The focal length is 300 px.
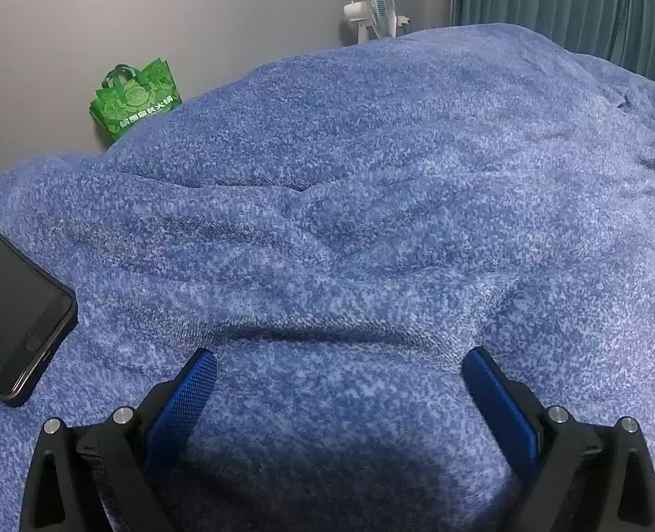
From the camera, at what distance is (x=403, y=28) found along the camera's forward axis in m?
1.59

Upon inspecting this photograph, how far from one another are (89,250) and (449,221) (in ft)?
0.58

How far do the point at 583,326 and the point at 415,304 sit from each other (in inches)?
3.27

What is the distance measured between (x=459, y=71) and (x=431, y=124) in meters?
0.13

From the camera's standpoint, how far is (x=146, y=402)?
0.230 ft

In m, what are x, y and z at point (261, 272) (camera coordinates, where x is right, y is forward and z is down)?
(-0.026, 0.115, 0.002)

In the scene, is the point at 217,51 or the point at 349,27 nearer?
the point at 217,51

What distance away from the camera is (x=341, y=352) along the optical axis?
0.10 metres

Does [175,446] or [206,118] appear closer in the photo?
[175,446]

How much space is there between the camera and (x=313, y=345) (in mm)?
102

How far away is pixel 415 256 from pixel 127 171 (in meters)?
0.21

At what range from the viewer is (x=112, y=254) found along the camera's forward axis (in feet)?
0.39

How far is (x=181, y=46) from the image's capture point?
0.84m

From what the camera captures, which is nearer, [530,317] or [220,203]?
[530,317]

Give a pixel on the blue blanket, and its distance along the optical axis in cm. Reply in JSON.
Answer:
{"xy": [394, 196], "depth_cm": 14.6}

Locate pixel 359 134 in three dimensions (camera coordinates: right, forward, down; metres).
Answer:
(0.021, 0.192, -0.090)

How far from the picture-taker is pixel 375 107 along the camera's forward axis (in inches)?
8.39

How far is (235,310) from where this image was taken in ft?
0.34
